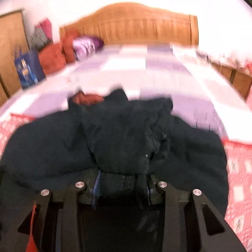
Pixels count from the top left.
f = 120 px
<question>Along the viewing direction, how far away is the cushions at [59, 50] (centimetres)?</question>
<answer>93.9 cm</answer>
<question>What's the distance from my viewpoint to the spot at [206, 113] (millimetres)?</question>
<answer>358 mm</answer>
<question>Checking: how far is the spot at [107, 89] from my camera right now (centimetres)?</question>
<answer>52.5 cm</answer>
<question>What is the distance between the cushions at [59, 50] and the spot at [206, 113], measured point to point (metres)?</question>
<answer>1.384 m</answer>
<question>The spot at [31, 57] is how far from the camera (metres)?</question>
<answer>0.700 m</answer>
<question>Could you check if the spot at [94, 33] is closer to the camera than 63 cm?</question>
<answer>no</answer>
